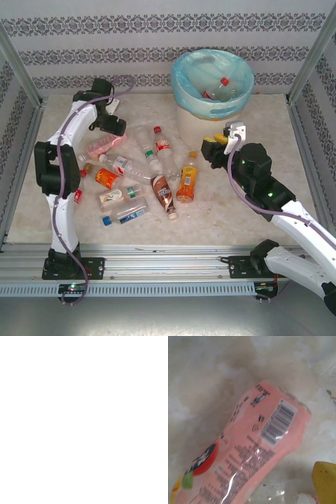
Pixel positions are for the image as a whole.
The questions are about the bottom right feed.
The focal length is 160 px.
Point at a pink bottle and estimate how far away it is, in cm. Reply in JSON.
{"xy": [260, 446], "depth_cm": 13.1}
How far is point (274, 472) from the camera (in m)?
0.197
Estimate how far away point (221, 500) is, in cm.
14.1
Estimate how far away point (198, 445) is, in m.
0.204
